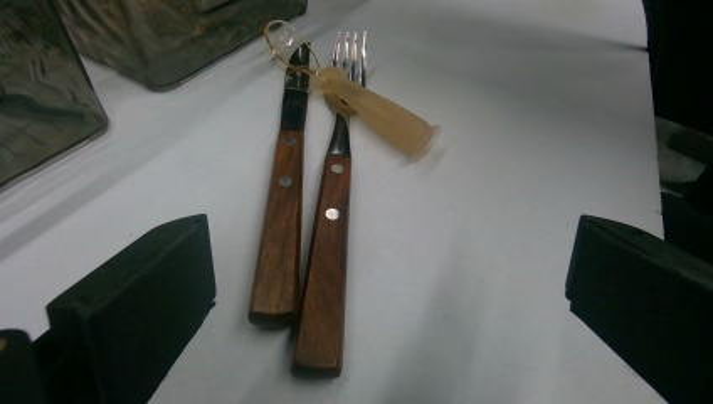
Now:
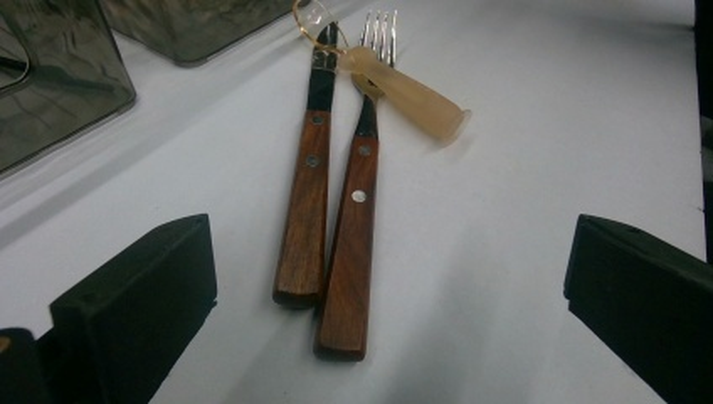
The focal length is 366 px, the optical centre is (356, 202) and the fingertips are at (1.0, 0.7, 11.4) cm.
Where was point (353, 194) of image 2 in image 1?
[327, 212]
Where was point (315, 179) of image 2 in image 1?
[288, 199]
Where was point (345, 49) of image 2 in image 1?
[317, 70]
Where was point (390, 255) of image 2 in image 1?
[365, 270]
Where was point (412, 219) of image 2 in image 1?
[386, 234]
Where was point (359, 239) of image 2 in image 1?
[332, 257]
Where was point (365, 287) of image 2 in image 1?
[340, 303]
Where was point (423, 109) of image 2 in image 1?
[394, 125]
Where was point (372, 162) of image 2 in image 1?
[345, 179]
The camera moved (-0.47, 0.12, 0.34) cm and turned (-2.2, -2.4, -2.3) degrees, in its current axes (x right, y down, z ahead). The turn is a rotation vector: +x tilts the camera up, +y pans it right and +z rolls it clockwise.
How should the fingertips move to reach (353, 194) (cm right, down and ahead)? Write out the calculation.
Same point in image 1: (327, 212)
Lens distortion: small
Without the rotation = (327, 212) rotated by (2.2, 2.4, 2.3) degrees = (342, 197)
Parallax in x = 342 - 353 = -11 px
Pixels from centre = 342 - 356 = -14 px
Depth = (focal length * move right - pixels from centre * move ahead) / parallax = (366 * (-0.47) - (-14) * 0.34) / (-11) = (-172.02 - (-4.76)) / (-11) = -167.26 / (-11) = 15.2 cm
Right of the camera = (x - centre x) * depth / focal length = (353 - 356) * 15.2 / 366 = -0.1 cm
Down from the camera = (y - centre y) * depth / focal length = (194 - 202) * 15.2 / 366 = -0.3 cm
Offset = (right, down, depth) - fingertips = (-0.1, -0.3, 15.2) - (1.0, 0.7, 11.4) = (-1.1, -1.0, 3.8) cm
Between the fingers? no
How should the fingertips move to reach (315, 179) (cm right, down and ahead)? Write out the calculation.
Same point in image 1: (288, 199)
Lens distortion: small
Without the rotation = (288, 199) rotated by (2.2, 2.4, 2.3) degrees = (304, 183)
Parallax in x = 304 - 315 = -11 px
Pixels from centre = 304 - 356 = -52 px
Depth = (focal length * move right - pixels from centre * move ahead) / parallax = (366 * (-0.47) - (-52) * 0.34) / (-11) = (-172.02 - (-17.68)) / (-11) = -154.34 / (-11) = 14.0 cm
Right of the camera = (x - centre x) * depth / focal length = (315 - 356) * 14.0 / 366 = -1.6 cm
Down from the camera = (y - centre y) * depth / focal length = (179 - 202) * 14.0 / 366 = -0.9 cm
Offset = (right, down, depth) - fingertips = (-1.6, -0.9, 14.0) - (1.0, 0.7, 11.4) = (-2.6, -1.6, 2.6) cm
Between the fingers? no
